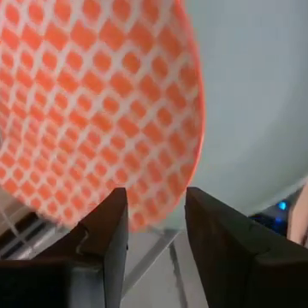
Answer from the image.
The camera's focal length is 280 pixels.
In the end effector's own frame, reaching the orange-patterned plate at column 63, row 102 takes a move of 49 millimeters left, 29 millimeters up and 48 millimeters forward.
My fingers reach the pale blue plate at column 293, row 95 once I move 84 millimeters right, 30 millimeters up and 75 millimeters forward.
